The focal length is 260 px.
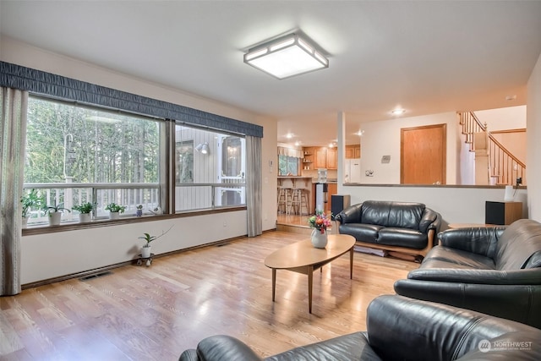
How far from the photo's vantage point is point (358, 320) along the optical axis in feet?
7.27

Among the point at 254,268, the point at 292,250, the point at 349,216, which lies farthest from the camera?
the point at 349,216

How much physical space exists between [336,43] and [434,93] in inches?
96.2

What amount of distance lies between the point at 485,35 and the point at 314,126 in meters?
4.46

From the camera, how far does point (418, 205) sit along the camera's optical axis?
4.52 metres

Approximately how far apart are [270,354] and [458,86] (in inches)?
170

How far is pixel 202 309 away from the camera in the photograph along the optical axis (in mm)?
2391

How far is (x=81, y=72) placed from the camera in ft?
10.4

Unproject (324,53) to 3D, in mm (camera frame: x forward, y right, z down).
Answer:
(2885, 592, -1398)

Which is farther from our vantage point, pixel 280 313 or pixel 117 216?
pixel 117 216

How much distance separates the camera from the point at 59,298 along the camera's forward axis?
260cm

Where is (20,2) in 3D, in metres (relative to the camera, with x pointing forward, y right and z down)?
(2.12, -2.03, -1.44)

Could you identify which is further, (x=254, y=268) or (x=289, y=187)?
(x=289, y=187)

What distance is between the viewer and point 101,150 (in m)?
3.56

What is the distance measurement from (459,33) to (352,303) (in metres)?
2.76

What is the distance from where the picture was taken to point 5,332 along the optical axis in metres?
2.01

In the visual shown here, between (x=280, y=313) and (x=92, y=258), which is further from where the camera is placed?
(x=92, y=258)

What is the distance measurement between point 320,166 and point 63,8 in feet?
29.6

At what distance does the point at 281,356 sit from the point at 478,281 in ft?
4.02

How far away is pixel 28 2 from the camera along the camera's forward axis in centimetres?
212

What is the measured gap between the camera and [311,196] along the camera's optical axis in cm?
822

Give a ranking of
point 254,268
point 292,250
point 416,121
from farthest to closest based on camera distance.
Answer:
point 416,121, point 254,268, point 292,250

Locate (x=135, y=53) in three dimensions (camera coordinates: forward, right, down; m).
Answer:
(2.93, -1.51, -1.42)
